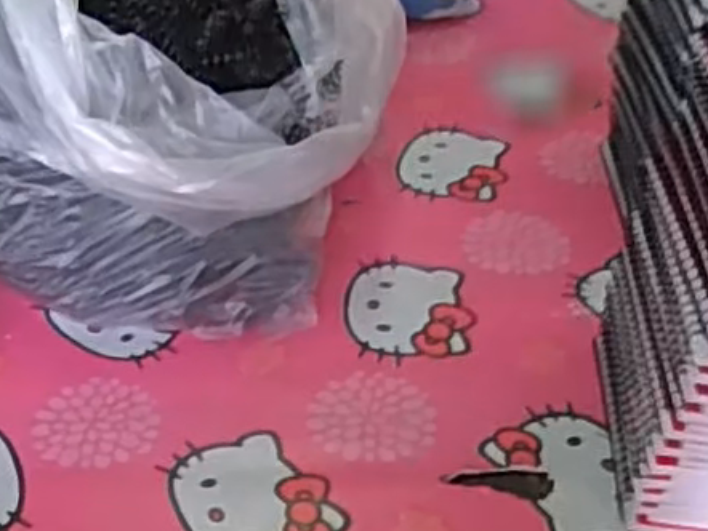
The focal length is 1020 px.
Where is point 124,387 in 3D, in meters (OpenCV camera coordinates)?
(-0.129, 0.069, 0.562)

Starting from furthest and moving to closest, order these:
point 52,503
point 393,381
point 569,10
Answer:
point 569,10 > point 393,381 > point 52,503

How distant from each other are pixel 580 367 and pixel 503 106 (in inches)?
10.71

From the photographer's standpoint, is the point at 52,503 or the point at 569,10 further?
the point at 569,10

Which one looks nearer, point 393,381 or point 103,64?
point 103,64

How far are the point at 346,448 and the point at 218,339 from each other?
105 mm

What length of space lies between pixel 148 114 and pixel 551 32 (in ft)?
1.510

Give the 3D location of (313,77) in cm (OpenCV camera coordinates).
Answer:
(-2.6, -11.4, 62.8)

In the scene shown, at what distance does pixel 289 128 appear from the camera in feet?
1.985

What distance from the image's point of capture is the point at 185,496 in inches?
19.98

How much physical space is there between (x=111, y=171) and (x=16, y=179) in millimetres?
71

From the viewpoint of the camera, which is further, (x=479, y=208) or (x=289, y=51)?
(x=479, y=208)

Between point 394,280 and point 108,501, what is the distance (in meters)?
0.230

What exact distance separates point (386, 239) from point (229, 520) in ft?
0.787

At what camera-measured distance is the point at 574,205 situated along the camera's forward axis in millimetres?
706

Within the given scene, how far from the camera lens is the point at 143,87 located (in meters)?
0.534

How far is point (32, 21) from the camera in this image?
50.4 cm

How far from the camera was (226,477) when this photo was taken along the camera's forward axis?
20.41 inches

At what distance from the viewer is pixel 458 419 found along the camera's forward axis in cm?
56.0

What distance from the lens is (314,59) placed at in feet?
2.086

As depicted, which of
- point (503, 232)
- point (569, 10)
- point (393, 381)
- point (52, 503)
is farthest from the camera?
point (569, 10)

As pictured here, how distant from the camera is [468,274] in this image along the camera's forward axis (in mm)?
648

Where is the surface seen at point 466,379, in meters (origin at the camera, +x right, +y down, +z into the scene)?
(0.062, 0.064, 0.582)
